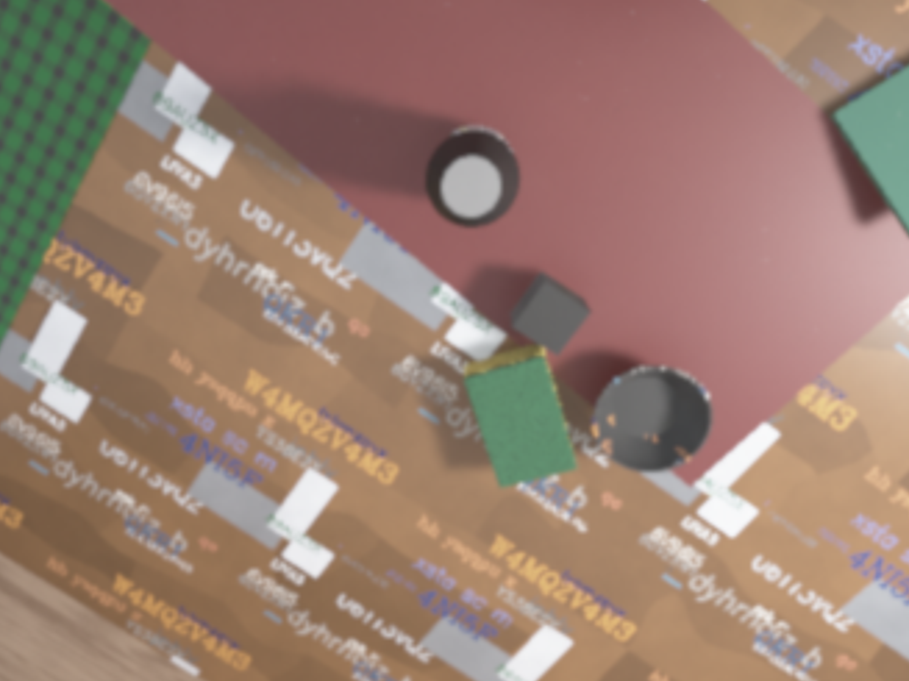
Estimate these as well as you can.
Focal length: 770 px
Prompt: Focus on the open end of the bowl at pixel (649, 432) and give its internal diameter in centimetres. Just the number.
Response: 7.7

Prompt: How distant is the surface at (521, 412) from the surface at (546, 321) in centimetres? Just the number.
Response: 7.0

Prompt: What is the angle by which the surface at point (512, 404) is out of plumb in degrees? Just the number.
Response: 90

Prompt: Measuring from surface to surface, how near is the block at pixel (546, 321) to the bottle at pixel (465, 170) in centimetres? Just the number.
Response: 5.9

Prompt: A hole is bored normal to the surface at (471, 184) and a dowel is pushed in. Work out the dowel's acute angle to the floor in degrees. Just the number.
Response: 90

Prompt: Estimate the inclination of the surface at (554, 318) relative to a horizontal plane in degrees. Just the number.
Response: 0

